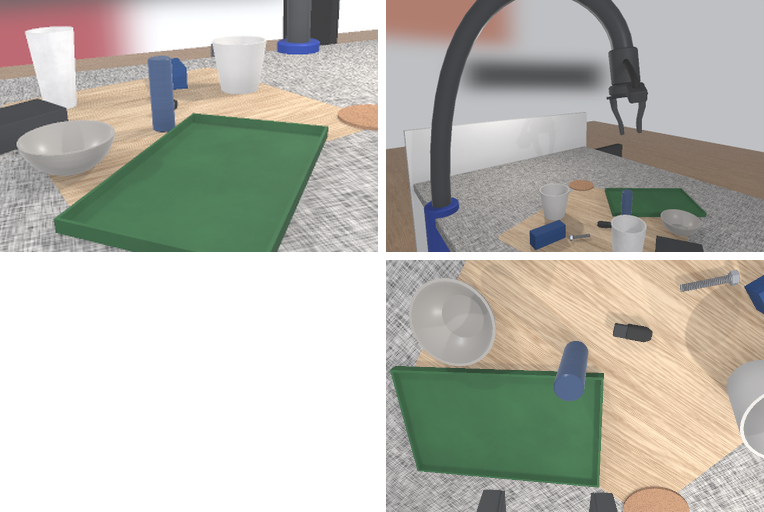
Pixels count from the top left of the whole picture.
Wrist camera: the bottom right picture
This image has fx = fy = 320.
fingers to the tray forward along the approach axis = 25.5 cm
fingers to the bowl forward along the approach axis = 26.8 cm
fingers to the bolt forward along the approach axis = 22.8 cm
